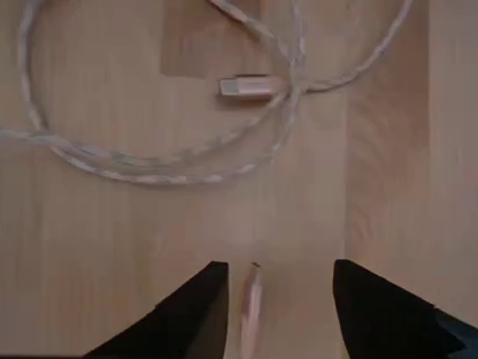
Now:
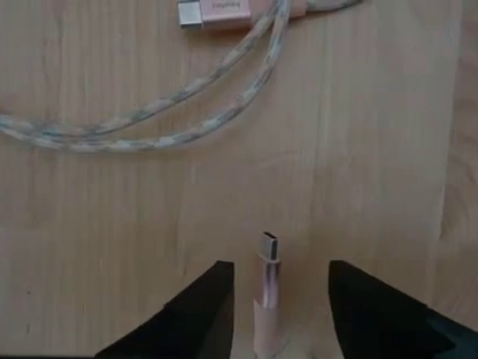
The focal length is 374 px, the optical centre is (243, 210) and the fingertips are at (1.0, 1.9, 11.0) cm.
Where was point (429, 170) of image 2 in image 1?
[332, 228]
